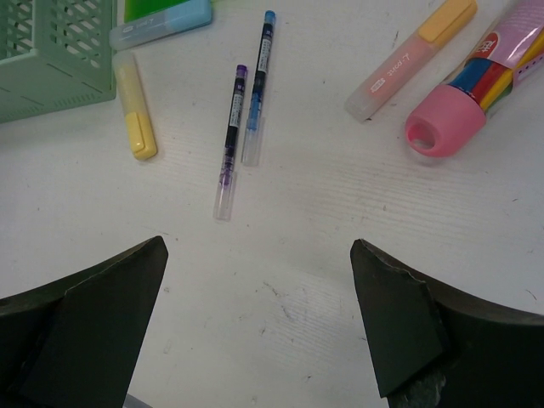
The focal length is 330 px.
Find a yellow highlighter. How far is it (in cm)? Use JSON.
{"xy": [129, 85], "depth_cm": 33.3}
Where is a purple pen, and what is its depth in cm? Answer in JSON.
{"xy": [227, 178], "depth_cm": 29.7}
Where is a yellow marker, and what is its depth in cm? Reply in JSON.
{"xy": [488, 101], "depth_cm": 21.3}
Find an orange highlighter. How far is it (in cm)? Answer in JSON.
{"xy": [454, 14], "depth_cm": 24.3}
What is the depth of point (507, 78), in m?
0.209
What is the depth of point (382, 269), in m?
0.110
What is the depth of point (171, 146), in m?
0.326
